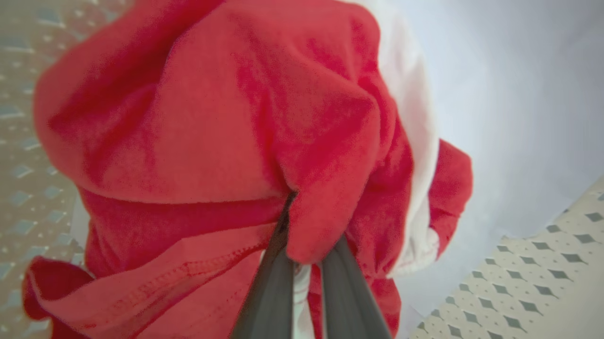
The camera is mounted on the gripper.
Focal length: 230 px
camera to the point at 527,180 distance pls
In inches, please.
Depth: 10.4 in.
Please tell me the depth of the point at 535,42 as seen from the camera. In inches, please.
About 9.5 in.
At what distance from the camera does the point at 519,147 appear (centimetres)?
Roughly 25.6 cm from the viewpoint.
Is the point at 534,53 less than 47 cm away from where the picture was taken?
yes
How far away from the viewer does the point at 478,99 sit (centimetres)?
Maybe 23.6 cm.
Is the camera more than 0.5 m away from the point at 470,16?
no
